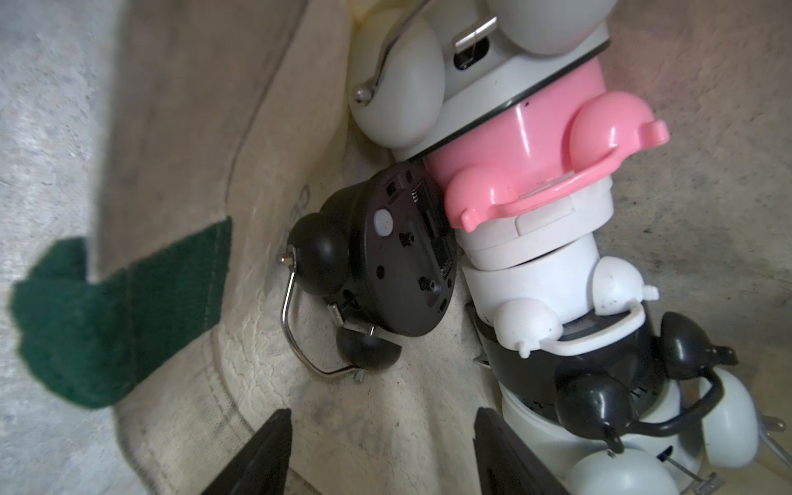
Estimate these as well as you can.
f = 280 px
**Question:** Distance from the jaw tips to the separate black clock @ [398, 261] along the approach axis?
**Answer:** approx. 0.057 m

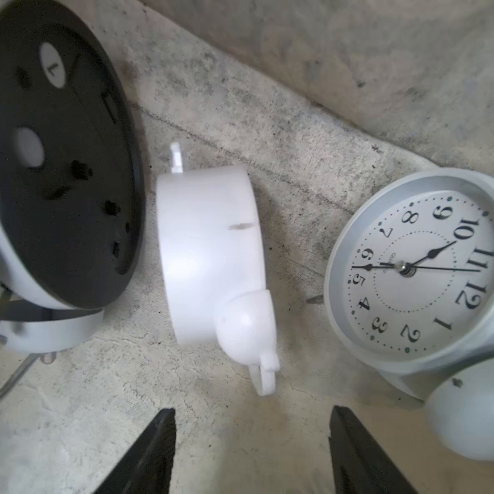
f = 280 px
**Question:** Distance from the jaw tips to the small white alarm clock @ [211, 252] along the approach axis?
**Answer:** approx. 0.036 m

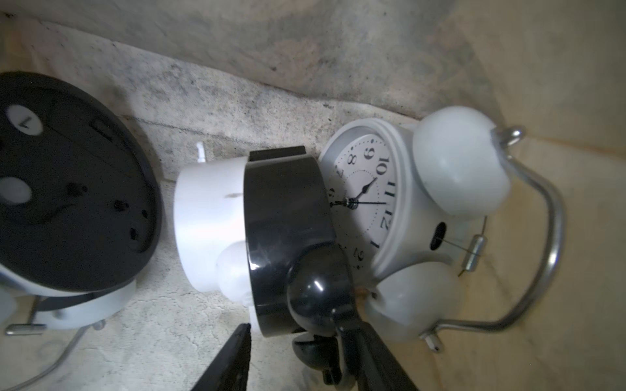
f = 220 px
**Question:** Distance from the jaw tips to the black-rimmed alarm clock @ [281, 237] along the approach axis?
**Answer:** approx. 0.022 m

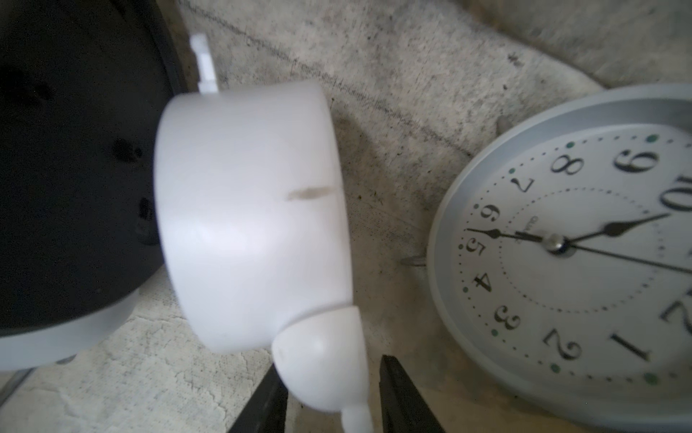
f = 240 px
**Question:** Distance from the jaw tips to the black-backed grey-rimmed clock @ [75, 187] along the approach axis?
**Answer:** approx. 0.005 m

